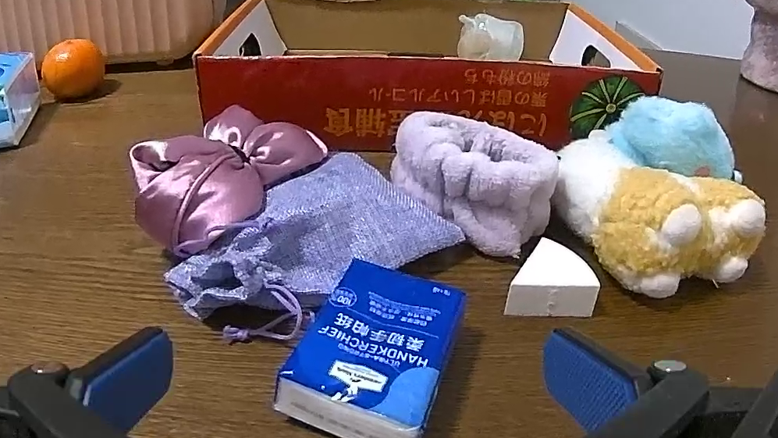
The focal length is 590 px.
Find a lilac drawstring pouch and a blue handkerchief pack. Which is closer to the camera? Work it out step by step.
Lilac drawstring pouch: pixel (317, 229), depth ≈ 27.6 cm
Blue handkerchief pack: pixel (375, 354), depth ≈ 21.0 cm
Comparison: 21.0 < 27.6
Closer to the camera: blue handkerchief pack
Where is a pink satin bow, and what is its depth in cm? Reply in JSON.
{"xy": [223, 175], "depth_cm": 28.7}
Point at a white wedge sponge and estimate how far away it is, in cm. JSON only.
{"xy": [551, 284], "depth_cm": 25.8}
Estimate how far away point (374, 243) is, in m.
0.279
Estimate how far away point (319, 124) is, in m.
0.403
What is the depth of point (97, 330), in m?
0.254
